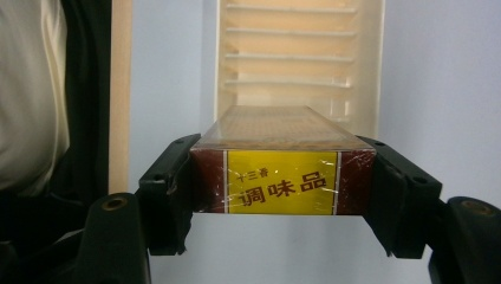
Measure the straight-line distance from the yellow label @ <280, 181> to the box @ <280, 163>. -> 6 millimetres
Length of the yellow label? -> 34 millimetres
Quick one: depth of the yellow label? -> 81 millimetres
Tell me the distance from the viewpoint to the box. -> 80 millimetres
